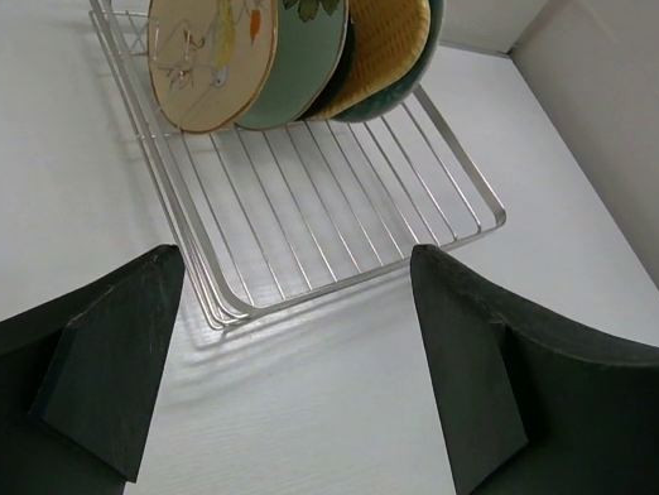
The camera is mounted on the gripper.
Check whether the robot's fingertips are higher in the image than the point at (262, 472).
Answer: yes
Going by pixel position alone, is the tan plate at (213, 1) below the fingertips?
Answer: no
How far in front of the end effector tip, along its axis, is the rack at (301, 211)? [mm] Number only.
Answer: 235
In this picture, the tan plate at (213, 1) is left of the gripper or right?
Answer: left
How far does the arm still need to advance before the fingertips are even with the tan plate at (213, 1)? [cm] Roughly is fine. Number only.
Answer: 33
